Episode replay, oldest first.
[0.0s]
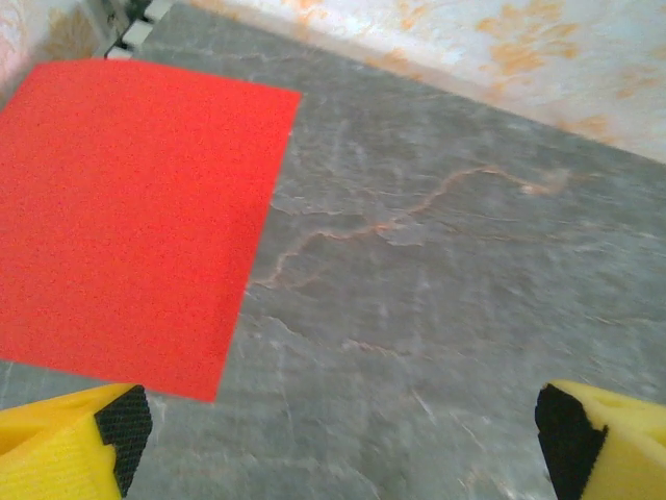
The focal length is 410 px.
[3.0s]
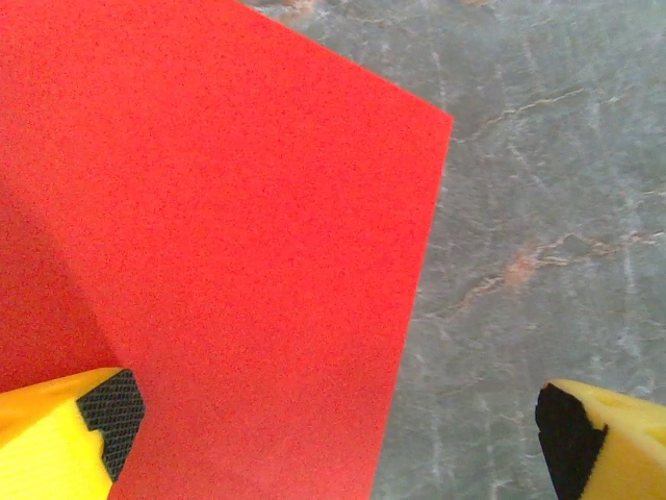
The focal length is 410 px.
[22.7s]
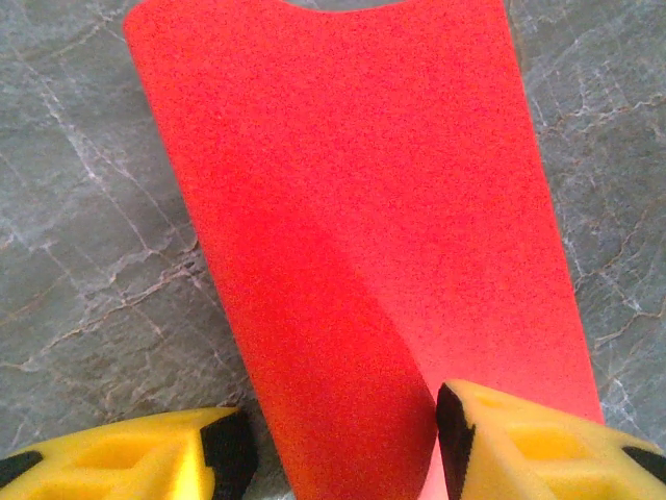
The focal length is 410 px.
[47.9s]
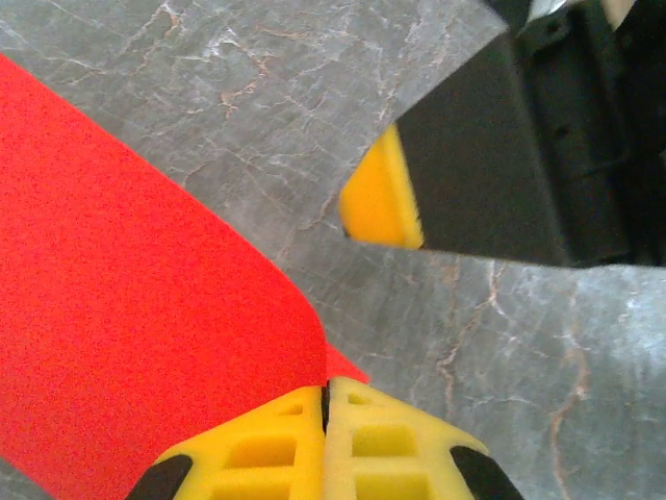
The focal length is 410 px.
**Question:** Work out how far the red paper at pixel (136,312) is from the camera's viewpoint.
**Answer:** about 0.152 metres

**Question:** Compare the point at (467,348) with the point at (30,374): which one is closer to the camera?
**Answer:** the point at (30,374)

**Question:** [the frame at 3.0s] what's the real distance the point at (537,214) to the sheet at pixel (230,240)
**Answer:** about 0.113 metres

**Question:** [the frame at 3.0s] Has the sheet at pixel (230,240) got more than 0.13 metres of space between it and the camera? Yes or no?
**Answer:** no

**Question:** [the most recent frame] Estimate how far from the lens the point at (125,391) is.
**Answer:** about 0.142 metres

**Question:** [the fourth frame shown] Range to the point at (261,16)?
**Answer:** about 0.222 metres

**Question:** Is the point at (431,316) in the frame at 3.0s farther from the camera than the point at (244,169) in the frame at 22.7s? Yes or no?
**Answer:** yes

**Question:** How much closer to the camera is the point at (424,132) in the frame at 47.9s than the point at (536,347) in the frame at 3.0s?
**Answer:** 0.038 metres

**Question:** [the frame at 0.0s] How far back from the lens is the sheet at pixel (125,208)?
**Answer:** about 0.220 metres

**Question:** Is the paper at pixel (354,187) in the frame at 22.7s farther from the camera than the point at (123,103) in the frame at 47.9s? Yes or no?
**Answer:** no

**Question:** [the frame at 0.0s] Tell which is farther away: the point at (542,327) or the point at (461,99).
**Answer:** the point at (461,99)

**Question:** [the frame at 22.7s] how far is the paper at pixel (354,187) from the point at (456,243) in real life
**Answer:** about 0.029 metres

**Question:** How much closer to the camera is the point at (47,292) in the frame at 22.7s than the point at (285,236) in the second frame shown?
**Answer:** 0.030 metres

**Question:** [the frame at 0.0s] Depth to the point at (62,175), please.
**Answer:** about 0.225 metres

